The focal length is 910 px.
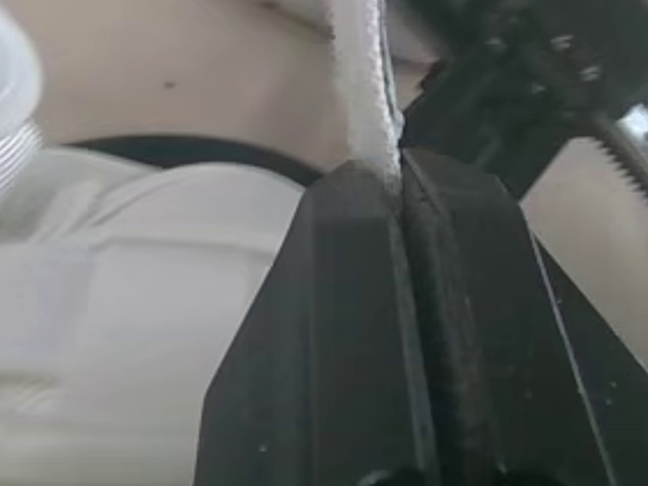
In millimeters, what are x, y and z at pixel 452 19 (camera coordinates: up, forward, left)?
(57, 225, -32)

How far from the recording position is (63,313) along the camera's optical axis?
123 mm

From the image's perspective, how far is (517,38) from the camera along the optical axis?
0.212m

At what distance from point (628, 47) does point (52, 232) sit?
138 millimetres

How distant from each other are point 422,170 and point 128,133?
159 mm

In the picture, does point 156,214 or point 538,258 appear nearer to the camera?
point 538,258

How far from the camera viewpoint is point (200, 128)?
0.808ft

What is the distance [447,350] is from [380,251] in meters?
0.011

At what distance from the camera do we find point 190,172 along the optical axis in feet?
0.531

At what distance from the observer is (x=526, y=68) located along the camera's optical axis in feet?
0.703

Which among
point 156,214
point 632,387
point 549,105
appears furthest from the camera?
point 549,105

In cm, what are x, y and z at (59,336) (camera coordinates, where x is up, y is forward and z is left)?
(-1.2, 11.8, 3.4)

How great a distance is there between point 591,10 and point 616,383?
161 mm

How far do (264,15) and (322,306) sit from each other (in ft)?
0.832

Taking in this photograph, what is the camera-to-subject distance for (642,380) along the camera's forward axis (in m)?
0.067

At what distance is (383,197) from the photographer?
80 millimetres

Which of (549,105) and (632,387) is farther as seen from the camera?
(549,105)

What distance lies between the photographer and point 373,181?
0.083 metres

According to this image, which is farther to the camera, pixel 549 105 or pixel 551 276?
pixel 549 105

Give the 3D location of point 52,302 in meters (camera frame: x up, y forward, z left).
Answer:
(-0.008, 0.125, 0.037)

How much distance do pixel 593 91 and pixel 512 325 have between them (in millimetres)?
159

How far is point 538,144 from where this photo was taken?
0.730 feet

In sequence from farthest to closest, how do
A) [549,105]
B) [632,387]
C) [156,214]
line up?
[549,105]
[156,214]
[632,387]
